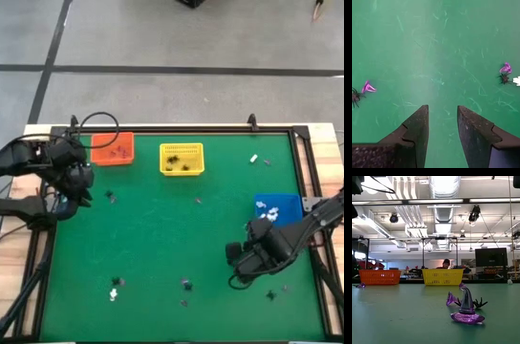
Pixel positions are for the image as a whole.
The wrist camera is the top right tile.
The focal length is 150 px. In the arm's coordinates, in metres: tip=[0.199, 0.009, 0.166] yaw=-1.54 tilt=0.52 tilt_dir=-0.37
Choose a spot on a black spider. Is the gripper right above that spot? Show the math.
Black spider: at (352, 97)
Where the gripper would land: (415, 107)
Gap right in the picture: about -0.107 m
Gap up in the picture: about 0.017 m
Picture right, in the arm's axes = (cos(yaw), sin(yaw)) = (cos(-1.54), sin(-1.54)) = (0.031, -1.000)
Picture up, in the arm's axes = (-sin(yaw), cos(yaw)) = (1.000, 0.031)
Move = gap right * picture right + gap up * picture up = -0.107 * (0.031, -1.000) + 0.017 * (1.000, 0.031) = (0.014, 0.108) m
Target = tip + move = (0.199, 0.009) + (0.014, 0.108) = (0.213, 0.117) m
Distance to move = sqrt(0.014^2 + 0.108^2) = 0.109 m
Lined up (within 0.02 m)? 0.109 >= 0.02, so no
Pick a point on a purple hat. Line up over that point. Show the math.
Purple hat: at (368, 87)
Where the gripper would land: (415, 107)
Gap right in the picture: about -0.082 m
Gap up in the picture: about 0.035 m
Picture right, in the arm's axes = (cos(yaw), sin(yaw)) = (cos(-1.54), sin(-1.54)) = (0.031, -1.000)
Picture up, in the arm's axes = (-sin(yaw), cos(yaw)) = (1.000, 0.031)
Move = gap right * picture right + gap up * picture up = -0.082 * (0.031, -1.000) + 0.035 * (1.000, 0.031) = (0.032, 0.083) m
Target = tip + move = (0.199, 0.009) + (0.032, 0.083) = (0.231, 0.092) m
Distance to move = sqrt(0.032^2 + 0.083^2) = 0.089 m
Lined up before the move (within 0.02 m)? 0.089 >= 0.02, so no
